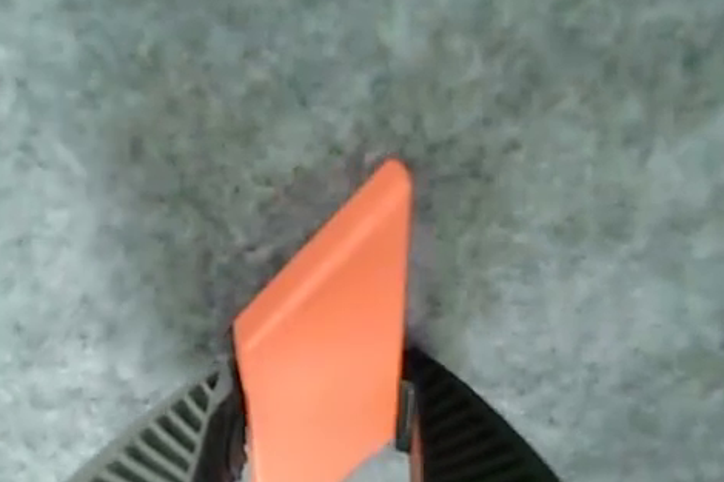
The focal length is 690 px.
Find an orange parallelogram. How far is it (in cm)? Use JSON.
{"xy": [328, 338], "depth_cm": 10.5}
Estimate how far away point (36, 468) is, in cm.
12.1
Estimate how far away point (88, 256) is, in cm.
9.8
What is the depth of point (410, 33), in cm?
8.5
